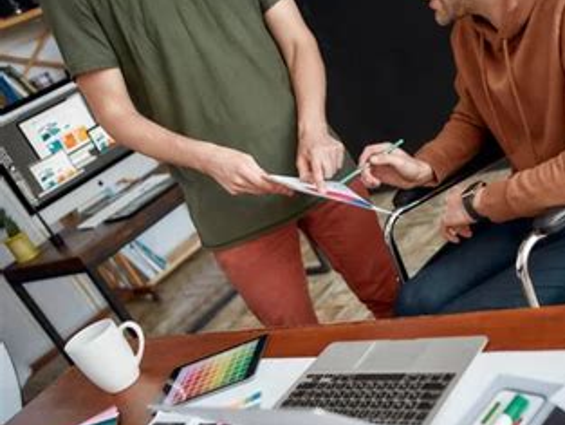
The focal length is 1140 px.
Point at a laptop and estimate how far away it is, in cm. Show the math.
Location: (361, 391)
Edges: (159, 409), (484, 344)
Apparent size = √((484 - 159)² + (409 - 344)²) = 331 px
Real size ≈ 44.3 cm
Depth = focal length × real size / apparent size = 1140 × 44.3 / 331 = 152.6 cm
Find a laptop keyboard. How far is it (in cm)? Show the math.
Location: (372, 396)
Edges: (287, 396), (441, 395)
Apparent size = √((441 - 287)² + (396 - 395)²) = 154 px
Real size ≈ 20.4 cm
Depth = focal length × real size / apparent size = 1140 × 20.4 / 154 = 151.0 cm
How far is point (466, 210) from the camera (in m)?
2.000
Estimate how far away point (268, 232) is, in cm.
219.8
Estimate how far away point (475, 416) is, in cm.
140.7
